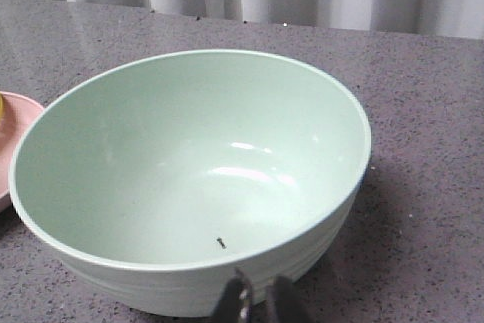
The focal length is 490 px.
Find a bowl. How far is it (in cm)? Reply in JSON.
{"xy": [186, 168], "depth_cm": 36.7}
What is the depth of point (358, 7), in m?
0.577
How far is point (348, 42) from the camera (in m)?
0.559
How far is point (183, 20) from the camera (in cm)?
63.4
